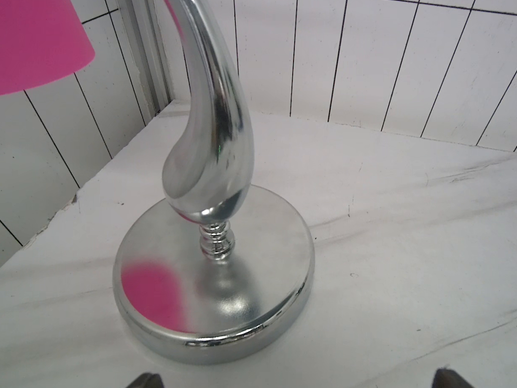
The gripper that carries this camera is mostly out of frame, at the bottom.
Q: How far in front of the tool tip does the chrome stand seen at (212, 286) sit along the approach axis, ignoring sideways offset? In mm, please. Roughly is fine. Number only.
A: 88
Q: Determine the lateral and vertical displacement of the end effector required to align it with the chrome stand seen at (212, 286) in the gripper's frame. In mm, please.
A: left 48; down 35
